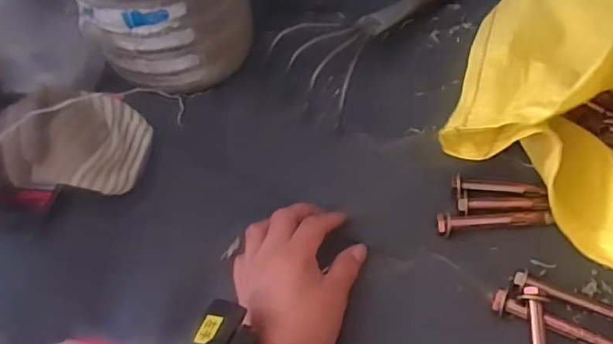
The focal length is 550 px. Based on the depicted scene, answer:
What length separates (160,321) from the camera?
46.7 cm

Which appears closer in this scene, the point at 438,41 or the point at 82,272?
the point at 82,272

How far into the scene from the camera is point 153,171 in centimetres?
51.6

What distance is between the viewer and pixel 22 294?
476 millimetres

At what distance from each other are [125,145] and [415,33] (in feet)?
1.099

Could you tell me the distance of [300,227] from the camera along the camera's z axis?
1.503 feet

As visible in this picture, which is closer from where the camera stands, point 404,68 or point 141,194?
point 141,194

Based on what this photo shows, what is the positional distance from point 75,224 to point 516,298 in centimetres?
36.8

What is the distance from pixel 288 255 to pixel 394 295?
0.298 ft

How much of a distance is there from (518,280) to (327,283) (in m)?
0.151

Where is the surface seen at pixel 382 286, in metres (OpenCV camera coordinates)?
(0.062, 0.092, 0.448)

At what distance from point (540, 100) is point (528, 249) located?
128 millimetres

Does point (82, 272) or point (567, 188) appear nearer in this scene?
point (567, 188)

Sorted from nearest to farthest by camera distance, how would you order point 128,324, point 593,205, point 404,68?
point 593,205 < point 128,324 < point 404,68

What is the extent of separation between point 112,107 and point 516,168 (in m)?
0.372

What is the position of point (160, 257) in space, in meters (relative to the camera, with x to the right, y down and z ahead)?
(-0.126, 0.073, 0.494)

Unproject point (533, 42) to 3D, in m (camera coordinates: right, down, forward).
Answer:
(0.207, -0.118, 0.486)

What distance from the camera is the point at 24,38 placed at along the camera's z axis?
0.628 metres

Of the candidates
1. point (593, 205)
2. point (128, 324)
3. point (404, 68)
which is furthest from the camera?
point (404, 68)

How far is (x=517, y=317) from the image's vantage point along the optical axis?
42.5cm

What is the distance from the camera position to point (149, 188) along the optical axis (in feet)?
1.673

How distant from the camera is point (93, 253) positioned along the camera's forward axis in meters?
0.487

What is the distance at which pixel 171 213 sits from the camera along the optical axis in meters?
0.509
